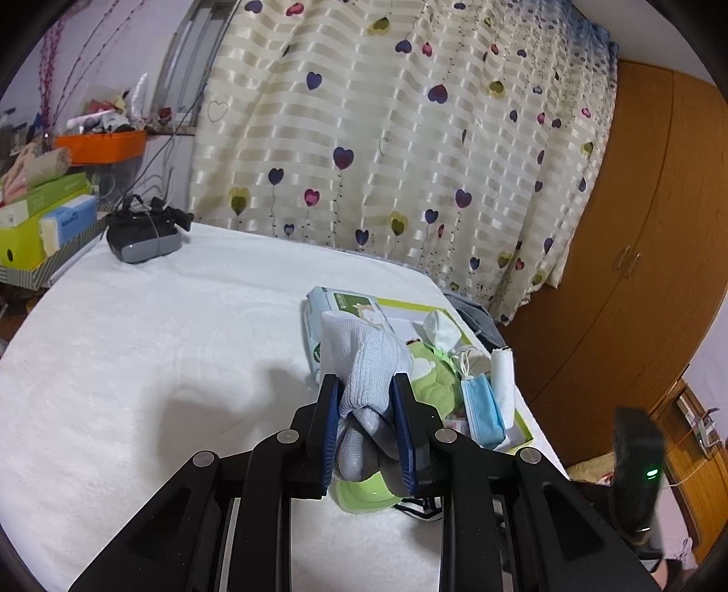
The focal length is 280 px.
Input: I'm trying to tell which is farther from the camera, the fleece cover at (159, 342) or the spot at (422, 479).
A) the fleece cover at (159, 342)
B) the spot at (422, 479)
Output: A
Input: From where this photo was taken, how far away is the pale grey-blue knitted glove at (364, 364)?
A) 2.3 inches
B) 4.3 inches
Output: B
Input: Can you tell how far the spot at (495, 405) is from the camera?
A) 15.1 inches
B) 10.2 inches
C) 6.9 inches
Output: B
